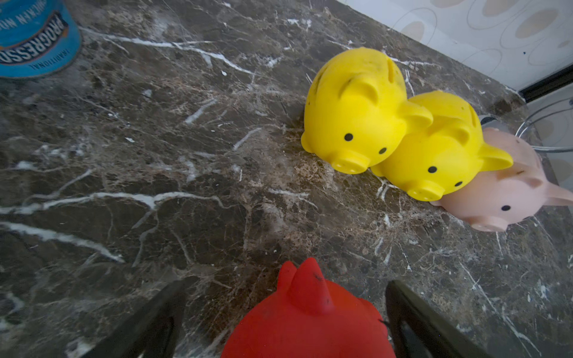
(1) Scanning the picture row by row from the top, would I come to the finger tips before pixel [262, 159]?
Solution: no
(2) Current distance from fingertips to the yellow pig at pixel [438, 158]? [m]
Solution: about 0.195 m
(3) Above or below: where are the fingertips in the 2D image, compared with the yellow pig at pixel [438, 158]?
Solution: below
